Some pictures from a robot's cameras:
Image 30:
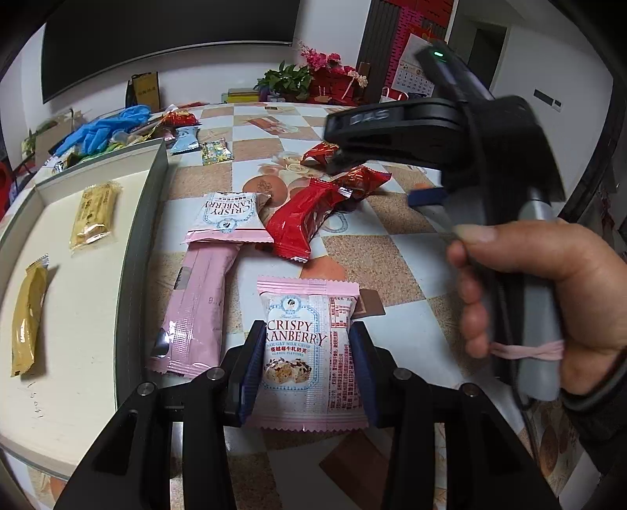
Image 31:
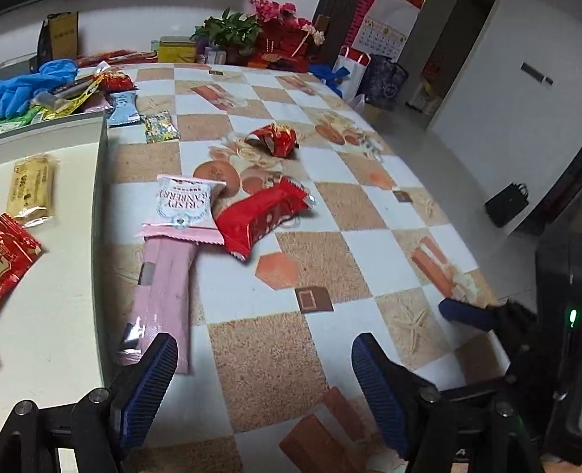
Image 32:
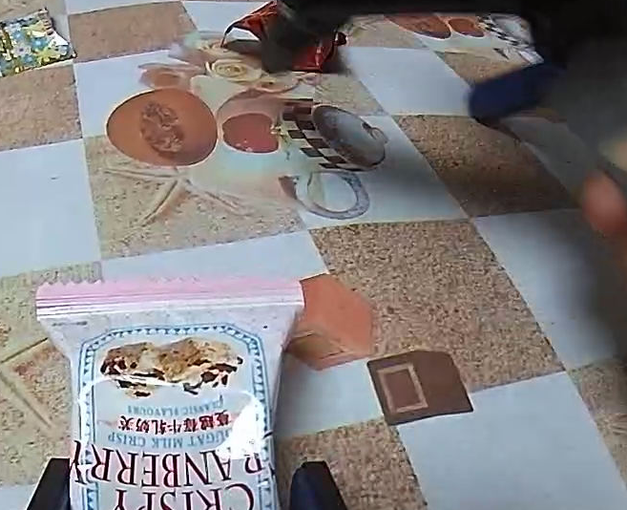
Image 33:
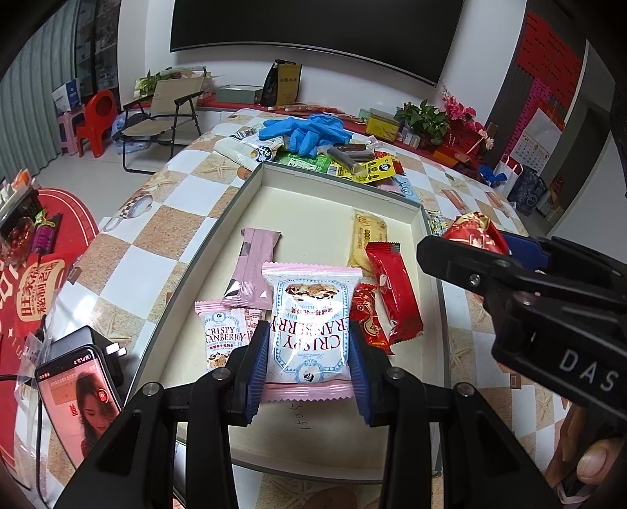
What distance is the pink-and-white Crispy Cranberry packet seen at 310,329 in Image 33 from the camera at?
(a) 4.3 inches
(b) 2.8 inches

(a)

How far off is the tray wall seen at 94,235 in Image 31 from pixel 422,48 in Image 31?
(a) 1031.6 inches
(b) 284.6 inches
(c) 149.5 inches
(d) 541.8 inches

(c)

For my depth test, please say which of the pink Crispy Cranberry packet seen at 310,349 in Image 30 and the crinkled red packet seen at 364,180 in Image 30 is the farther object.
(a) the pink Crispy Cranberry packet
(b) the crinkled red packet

(b)

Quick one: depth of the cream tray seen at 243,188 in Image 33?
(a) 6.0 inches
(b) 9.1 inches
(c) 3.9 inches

(b)

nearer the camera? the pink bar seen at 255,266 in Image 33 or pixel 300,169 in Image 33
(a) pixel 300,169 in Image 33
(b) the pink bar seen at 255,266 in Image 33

(b)

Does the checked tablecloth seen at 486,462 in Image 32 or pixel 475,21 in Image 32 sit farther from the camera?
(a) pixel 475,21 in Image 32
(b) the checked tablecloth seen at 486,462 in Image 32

(a)

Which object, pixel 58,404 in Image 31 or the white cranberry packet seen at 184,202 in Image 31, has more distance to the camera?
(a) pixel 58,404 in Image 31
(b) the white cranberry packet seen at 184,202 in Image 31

(b)

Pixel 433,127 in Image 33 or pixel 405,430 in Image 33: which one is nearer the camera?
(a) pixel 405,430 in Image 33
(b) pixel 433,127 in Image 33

(a)

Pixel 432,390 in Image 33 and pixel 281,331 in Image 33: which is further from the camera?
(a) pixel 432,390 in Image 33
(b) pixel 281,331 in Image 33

(b)

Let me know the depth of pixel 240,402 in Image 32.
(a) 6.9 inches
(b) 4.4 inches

(b)

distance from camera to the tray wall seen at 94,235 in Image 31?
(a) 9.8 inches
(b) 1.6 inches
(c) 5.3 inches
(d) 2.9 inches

(c)

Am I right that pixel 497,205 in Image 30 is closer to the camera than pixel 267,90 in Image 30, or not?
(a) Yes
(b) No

(a)

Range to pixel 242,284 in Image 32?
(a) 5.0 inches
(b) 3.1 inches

(a)

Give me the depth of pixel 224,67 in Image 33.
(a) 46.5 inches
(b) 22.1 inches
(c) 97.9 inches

(a)

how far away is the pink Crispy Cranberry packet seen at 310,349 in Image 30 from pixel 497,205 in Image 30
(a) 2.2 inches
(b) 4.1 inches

(b)

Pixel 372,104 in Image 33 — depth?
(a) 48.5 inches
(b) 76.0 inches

(a)

